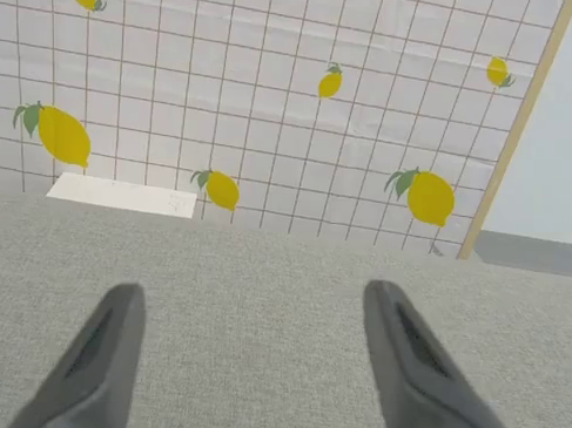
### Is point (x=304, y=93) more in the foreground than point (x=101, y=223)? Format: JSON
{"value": false}

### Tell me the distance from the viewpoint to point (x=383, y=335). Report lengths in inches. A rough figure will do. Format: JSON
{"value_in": 4}

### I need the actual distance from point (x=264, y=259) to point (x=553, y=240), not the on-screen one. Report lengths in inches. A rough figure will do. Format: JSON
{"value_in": 40}

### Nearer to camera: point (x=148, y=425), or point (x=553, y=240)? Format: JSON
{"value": "point (x=148, y=425)"}

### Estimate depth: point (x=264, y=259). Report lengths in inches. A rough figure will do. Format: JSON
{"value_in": 15}

